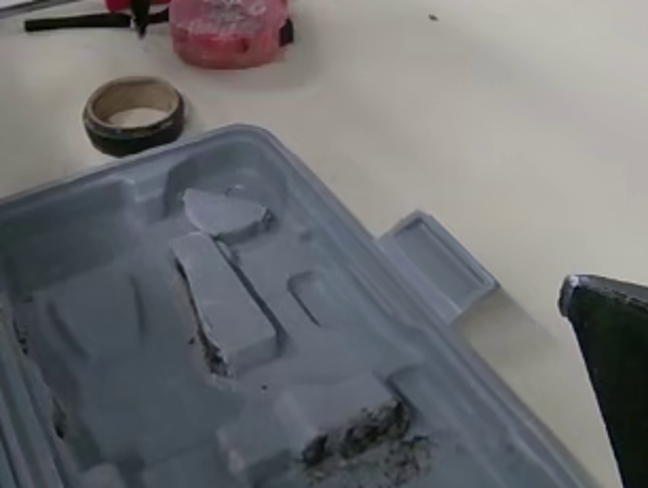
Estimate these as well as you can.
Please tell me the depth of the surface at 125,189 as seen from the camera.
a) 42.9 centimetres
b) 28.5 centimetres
b
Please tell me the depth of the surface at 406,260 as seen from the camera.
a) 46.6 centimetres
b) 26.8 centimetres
b
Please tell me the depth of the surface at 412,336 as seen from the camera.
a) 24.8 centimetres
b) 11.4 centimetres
a
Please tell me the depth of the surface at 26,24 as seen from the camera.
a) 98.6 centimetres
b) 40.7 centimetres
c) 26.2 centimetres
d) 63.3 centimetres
b
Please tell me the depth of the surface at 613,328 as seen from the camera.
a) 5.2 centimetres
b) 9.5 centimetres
b
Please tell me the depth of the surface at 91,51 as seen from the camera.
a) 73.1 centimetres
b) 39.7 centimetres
b
